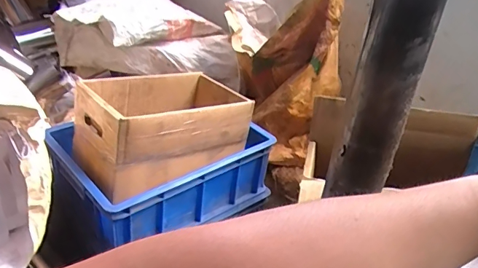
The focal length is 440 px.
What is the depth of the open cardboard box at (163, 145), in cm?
89.0
